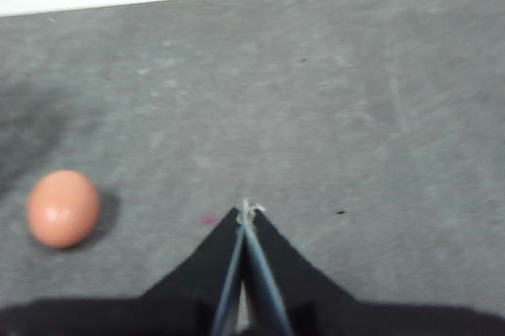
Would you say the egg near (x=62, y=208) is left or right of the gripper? Left.
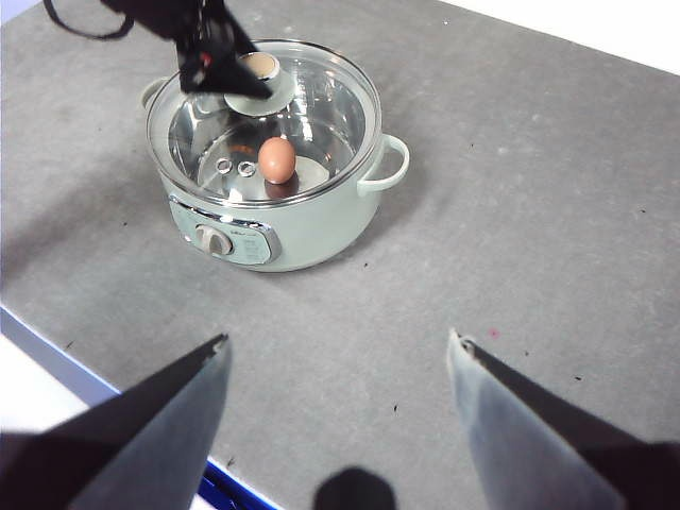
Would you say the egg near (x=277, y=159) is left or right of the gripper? Left.
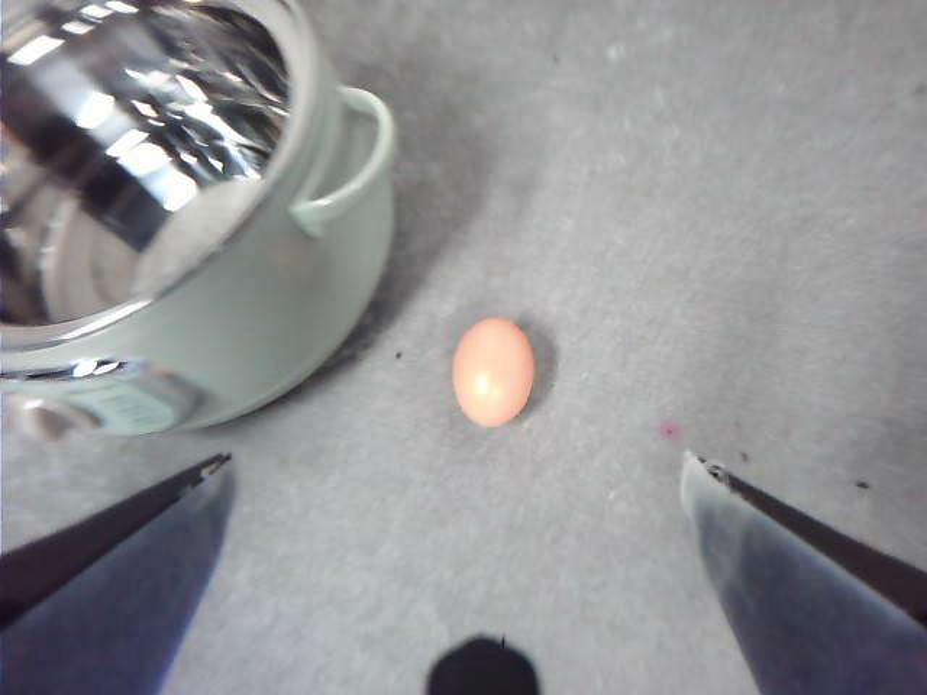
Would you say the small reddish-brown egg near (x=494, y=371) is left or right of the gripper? Right.
